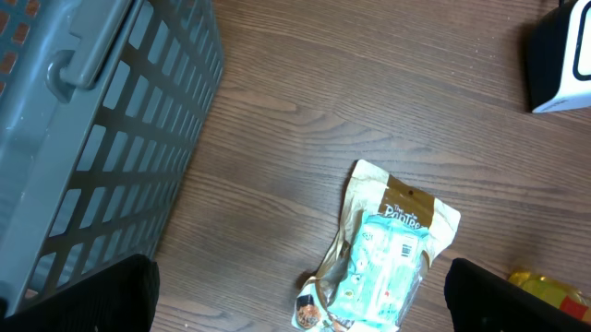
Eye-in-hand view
1. With respect to the snack pouch, is the grey slatted basket seen at (99, 136) on the right or the left as seen in the photo?
Left
2. Does the snack pouch have to move farther from or closer to the camera to get to the grey slatted basket seen at (99, 136)?
Closer
3. vertically in the picture, does the snack pouch go down or up to reach the grey slatted basket seen at (99, 136)?
Up
